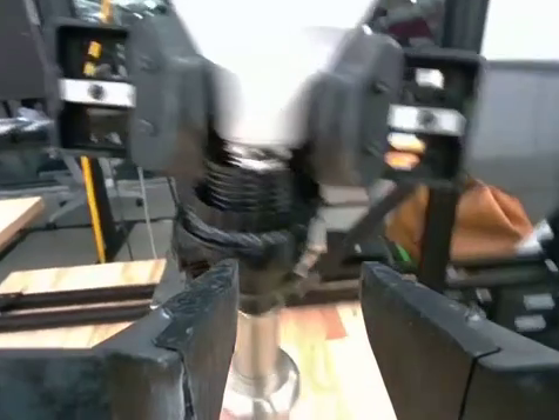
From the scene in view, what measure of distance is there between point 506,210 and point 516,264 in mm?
370

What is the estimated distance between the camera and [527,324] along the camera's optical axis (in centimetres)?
68.8

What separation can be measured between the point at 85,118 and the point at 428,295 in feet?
0.538

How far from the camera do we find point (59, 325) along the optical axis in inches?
22.27

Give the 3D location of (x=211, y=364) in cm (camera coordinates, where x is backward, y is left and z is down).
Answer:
(-7.5, 1.4, 3.1)

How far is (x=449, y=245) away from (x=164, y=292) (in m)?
0.455

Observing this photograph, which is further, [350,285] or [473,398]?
[350,285]

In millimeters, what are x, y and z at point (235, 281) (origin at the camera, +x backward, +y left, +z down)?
(-98, 12, 19)

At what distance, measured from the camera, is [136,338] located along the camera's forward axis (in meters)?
0.061

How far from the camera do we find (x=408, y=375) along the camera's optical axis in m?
0.076

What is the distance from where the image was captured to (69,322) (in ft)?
1.862

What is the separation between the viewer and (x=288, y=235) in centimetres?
12.7

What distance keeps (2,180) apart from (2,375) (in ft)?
10.458

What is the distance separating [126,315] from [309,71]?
552 millimetres

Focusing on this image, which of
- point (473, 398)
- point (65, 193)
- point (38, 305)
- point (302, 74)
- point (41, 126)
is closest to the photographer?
point (473, 398)

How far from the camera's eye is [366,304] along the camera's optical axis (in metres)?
0.096

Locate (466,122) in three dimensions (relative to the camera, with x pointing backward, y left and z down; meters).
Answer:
(-0.173, -0.083, -0.038)

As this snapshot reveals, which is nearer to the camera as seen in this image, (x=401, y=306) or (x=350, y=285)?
(x=401, y=306)

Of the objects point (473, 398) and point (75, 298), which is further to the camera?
point (75, 298)

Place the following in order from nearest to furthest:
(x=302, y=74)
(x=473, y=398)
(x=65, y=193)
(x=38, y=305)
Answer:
(x=473, y=398)
(x=302, y=74)
(x=38, y=305)
(x=65, y=193)

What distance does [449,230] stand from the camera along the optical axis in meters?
0.604

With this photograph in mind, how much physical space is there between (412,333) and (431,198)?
0.554 metres

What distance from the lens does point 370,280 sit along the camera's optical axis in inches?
3.71
